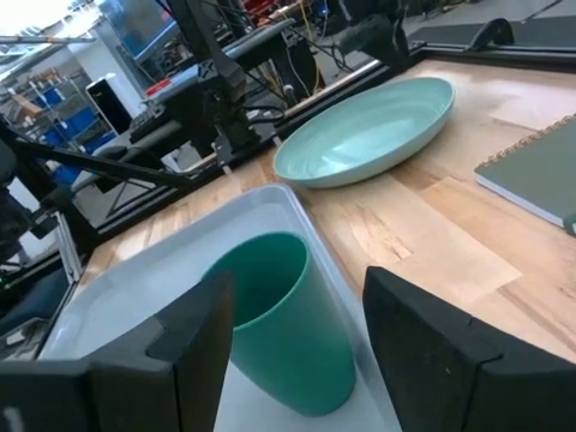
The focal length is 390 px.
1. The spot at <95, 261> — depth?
71.1 cm.
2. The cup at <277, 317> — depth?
20.1 cm.
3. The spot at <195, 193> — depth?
75.2 cm.
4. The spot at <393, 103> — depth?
60.9 cm.
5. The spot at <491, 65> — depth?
57.3 cm.
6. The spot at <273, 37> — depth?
123.9 cm.
